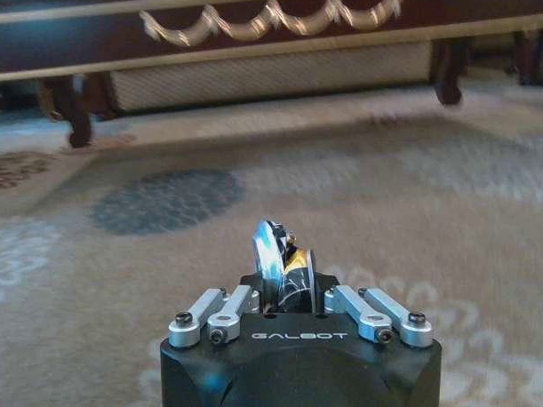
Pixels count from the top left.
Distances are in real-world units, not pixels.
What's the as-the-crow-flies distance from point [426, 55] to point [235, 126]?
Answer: 112.0 centimetres or so.
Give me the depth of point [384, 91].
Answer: About 188.8 centimetres.
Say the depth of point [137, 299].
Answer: Point [137, 299] sits about 52.2 centimetres away.
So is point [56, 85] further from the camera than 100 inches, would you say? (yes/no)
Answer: no
